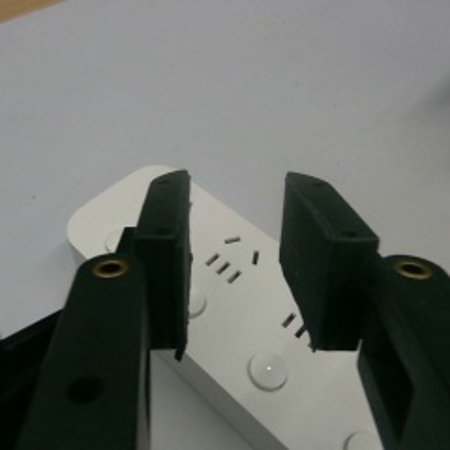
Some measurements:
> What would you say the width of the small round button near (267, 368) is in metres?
Roughly 0.014 m.
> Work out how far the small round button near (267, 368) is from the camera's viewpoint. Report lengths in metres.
About 0.154 m from the camera.
